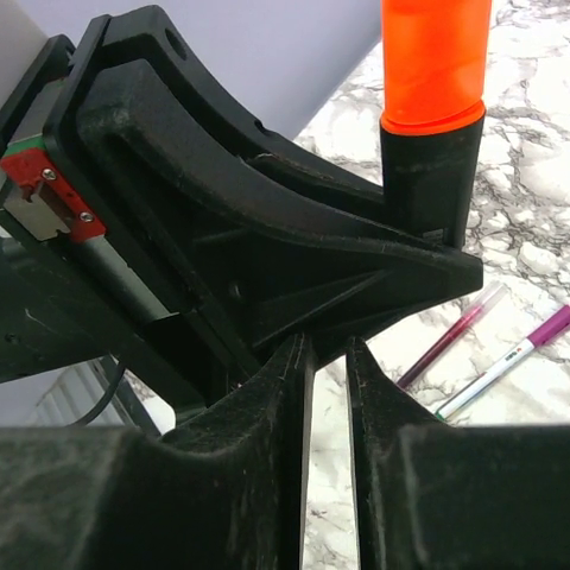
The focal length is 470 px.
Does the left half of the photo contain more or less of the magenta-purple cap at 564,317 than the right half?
less
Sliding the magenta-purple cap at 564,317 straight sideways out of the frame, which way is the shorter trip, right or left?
right
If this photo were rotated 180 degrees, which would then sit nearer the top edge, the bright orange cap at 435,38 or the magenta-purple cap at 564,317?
the magenta-purple cap
